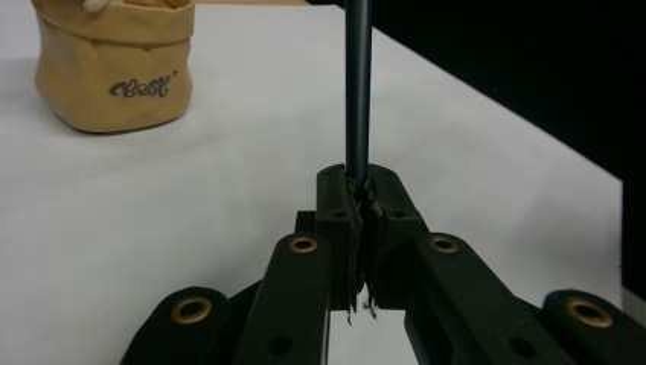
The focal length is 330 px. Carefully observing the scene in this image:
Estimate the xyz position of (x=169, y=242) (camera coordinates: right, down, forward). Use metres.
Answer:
(-0.077, 0.030, 0.165)

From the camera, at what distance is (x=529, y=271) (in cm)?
23.8

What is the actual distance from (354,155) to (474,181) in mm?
256

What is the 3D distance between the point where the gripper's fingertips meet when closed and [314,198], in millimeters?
108

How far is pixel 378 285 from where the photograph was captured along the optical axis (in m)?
0.078

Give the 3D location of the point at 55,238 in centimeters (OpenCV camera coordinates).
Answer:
(-12.1, 2.5, 14.9)

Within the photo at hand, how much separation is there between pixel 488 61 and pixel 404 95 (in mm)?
259

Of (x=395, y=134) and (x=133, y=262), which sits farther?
(x=395, y=134)

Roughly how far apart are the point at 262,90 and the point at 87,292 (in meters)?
0.210

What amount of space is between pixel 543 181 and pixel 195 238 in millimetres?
352

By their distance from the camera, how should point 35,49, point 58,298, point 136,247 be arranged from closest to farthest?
point 58,298 → point 136,247 → point 35,49

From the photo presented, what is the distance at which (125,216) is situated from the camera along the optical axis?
0.167 m

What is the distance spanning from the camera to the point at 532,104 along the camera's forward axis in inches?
21.08

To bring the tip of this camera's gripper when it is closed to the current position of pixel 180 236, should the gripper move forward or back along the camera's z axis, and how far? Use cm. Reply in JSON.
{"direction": "forward", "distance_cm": 5.6}

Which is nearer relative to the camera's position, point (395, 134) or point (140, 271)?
point (140, 271)

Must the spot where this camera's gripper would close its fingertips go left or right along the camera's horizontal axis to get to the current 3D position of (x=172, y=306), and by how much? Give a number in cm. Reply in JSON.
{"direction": "left", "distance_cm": 3.5}

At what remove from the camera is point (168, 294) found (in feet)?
0.483

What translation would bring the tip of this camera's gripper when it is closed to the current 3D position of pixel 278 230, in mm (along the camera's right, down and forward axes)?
(-36, 20, 78)

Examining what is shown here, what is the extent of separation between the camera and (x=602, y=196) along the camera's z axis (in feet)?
1.219

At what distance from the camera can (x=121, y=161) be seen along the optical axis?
191 mm

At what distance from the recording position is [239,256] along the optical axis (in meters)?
0.172

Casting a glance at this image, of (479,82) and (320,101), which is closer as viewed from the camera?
(320,101)

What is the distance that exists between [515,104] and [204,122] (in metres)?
0.519

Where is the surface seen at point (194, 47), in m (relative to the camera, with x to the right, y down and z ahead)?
(-0.123, -0.129, 0.314)

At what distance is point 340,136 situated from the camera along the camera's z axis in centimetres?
28.5

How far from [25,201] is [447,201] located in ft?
0.872

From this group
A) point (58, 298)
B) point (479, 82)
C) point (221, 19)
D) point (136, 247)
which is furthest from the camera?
point (479, 82)
